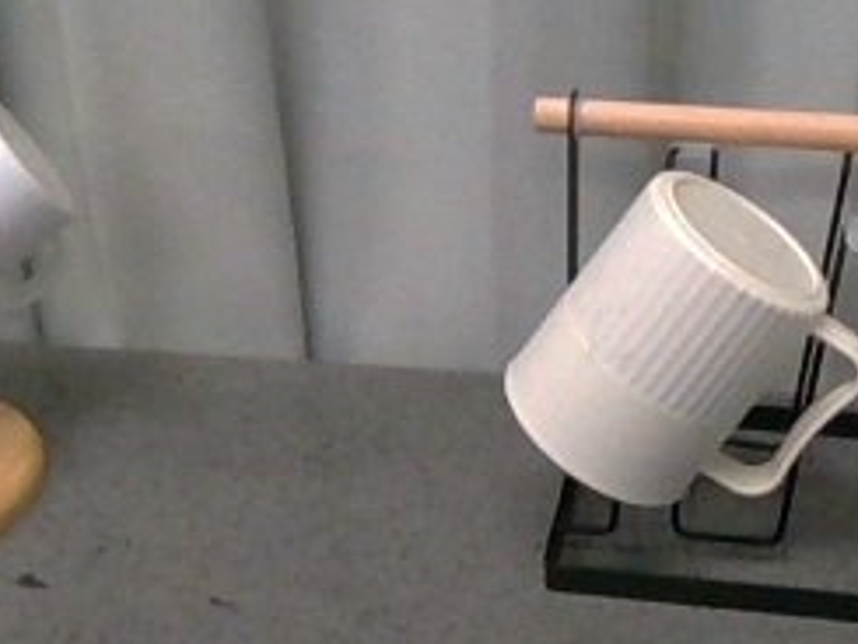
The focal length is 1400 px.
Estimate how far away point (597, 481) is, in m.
0.489
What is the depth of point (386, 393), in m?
0.669
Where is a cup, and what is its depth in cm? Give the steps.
Position in the image: (695, 309)
Opposite edges: (597, 487), (791, 239)
Apparent size = sqrt((791 - 597)**2 + (487 - 239)**2) = 315 px
Physical size ~ 11.2 cm
Depth = focal length * physical size / apparent size = 1400 * 11.2 / 315 = 49.8 cm
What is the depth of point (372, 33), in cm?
61.1
